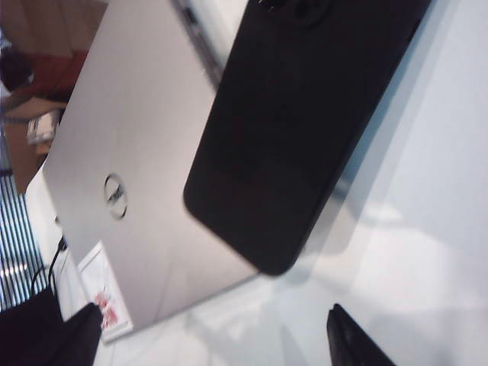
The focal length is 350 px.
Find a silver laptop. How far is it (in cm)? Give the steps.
Position in the image: (120, 158)
Edge pixels: (103, 18), (170, 314)
Span in the image = √((170 − 103)² + (314 − 18)²) = 303 px
Real span ≈ 24.4 cm
Distance from the camera = focal length × real span / span in the image = 350 × 24.4 / 303 = 28.2 cm
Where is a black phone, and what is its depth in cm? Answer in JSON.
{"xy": [313, 64], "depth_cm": 16.2}
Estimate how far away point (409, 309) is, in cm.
16.4
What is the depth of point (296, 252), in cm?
17.6
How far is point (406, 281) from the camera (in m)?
0.163
